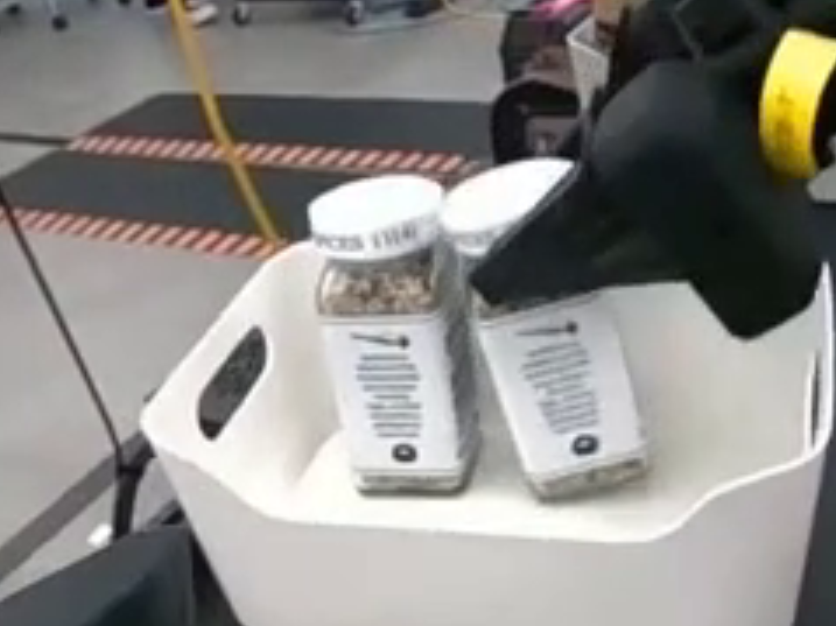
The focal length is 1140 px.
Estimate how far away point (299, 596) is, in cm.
33.6
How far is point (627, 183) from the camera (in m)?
0.254
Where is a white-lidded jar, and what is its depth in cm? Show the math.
Location: (390, 295)
Opposite edges: (374, 181), (415, 489)
Apparent size = sqrt((415 - 374)^2 + (489 - 181)^2) = 311 px
True size ≈ 10.9 cm
Depth = focal length * true size / apparent size = 1140 * 10.9 / 311 = 40.0 cm
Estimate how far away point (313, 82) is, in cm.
362.2
